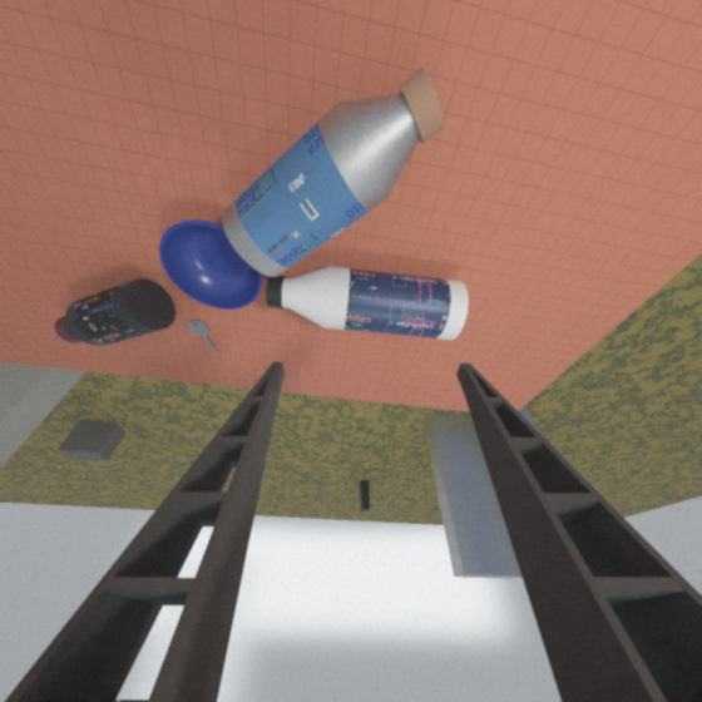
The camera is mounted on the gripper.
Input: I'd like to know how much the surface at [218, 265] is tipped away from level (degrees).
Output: 0
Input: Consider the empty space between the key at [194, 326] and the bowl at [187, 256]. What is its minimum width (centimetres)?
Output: 5.5
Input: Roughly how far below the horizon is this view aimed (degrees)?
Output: 44
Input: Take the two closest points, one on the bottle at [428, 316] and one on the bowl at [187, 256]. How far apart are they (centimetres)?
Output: 0.5
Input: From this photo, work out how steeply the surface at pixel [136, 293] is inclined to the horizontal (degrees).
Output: 90
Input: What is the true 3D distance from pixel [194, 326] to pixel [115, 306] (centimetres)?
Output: 7.6
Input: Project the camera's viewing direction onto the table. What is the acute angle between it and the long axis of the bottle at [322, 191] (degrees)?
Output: 55
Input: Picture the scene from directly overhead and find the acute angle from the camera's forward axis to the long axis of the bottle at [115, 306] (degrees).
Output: 72
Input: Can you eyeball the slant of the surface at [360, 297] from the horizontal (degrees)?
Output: 41
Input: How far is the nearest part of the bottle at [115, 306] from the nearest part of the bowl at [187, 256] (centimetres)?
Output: 3.8
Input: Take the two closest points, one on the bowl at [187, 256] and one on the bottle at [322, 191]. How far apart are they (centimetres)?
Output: 0.9
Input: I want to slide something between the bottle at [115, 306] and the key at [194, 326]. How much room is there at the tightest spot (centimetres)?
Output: 2.1
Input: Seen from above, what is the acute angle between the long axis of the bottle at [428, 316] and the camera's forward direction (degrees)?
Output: 84
